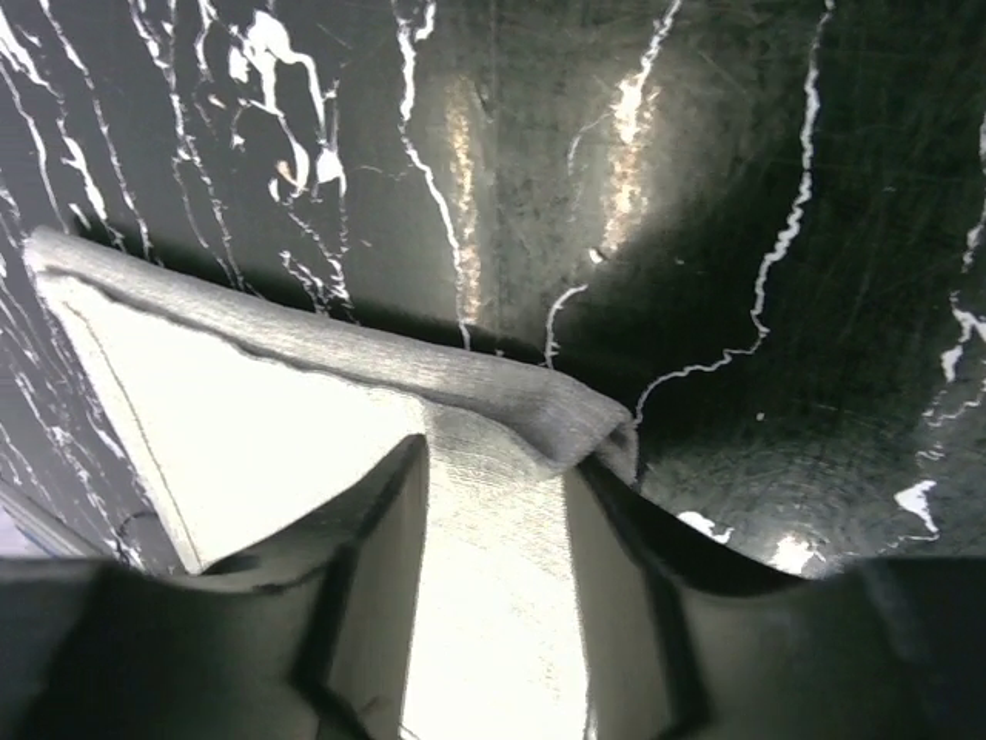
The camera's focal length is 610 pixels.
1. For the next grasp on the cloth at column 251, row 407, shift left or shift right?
For the cloth at column 251, row 407, it's left.
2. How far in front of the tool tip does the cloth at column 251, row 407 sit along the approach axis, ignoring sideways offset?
4.8 cm ahead.
